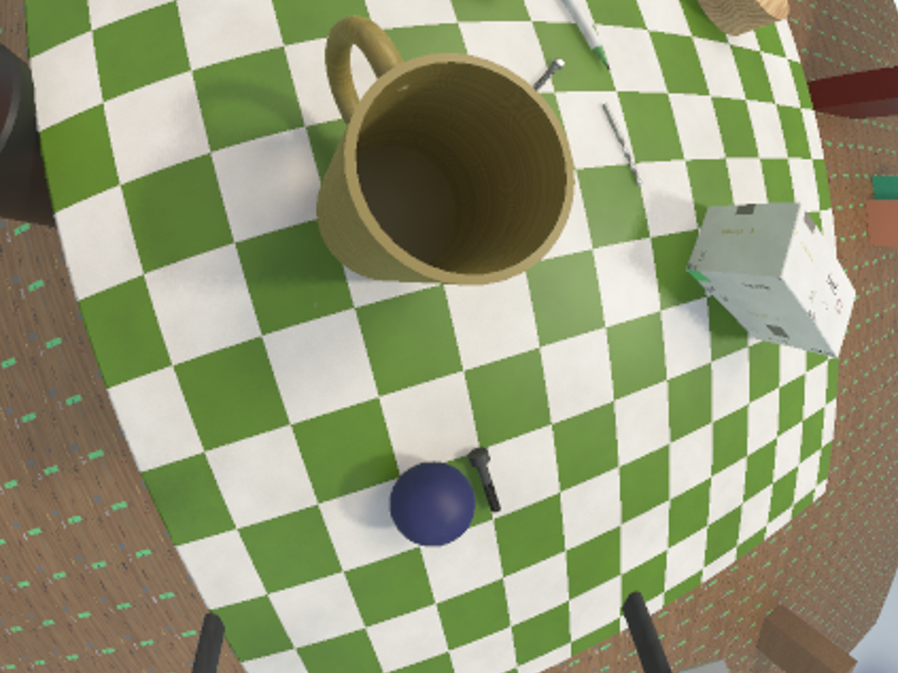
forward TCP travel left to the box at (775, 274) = 12.9 centimeters.
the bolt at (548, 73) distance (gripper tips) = 26.3 centimeters.
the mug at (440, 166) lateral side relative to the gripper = Right.
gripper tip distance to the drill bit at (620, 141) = 26.6 centimeters.
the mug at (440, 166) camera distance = 21.2 centimeters.
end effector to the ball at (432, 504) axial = 9.0 centimeters.
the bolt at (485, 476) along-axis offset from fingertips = 12.4 centimeters.
